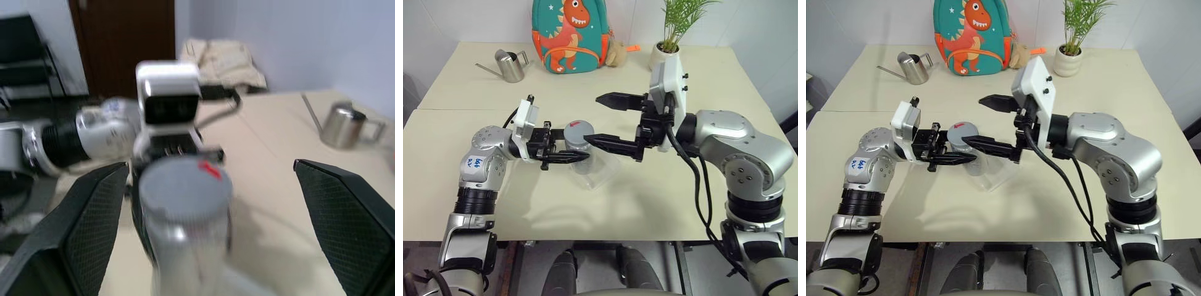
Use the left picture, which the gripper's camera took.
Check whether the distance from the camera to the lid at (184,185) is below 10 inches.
yes
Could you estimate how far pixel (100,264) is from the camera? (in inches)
2.8 inches
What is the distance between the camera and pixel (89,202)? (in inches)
2.6 inches
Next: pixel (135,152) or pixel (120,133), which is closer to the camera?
pixel (135,152)
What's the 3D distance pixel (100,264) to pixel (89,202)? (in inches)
0.8 inches
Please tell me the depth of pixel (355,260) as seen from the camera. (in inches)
2.6 inches
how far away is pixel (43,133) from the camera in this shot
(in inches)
10.1 inches
